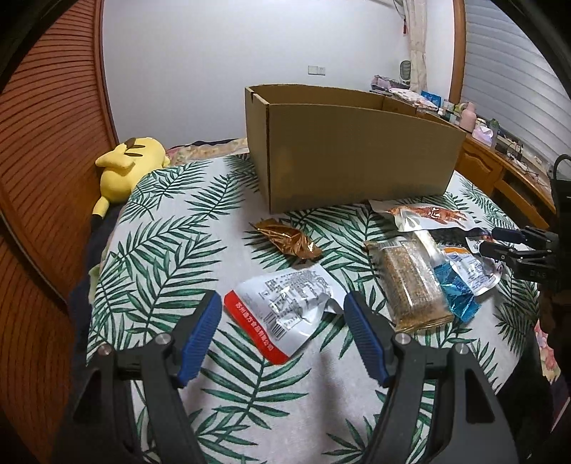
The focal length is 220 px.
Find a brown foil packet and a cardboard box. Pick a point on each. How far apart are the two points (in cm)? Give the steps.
Brown foil packet: pixel (290, 240), depth ~ 20.1 cm
Cardboard box: pixel (322, 145), depth ~ 20.3 cm
Gap in the image plane ~ 9.9 cm
Depth gap = 20.3 - 20.1 = 0.2 cm
Distance = sqrt(gap in the image plane**2 + depth gap**2) = sqrt(9.9**2 + 0.2**2) = 9.9 cm
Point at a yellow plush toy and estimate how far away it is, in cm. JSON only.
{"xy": [125, 173], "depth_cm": 62.0}
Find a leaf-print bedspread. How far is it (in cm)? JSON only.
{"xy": [185, 237], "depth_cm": 22.1}
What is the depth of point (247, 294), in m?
0.157
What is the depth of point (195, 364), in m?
0.073
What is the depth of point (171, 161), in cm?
96.2
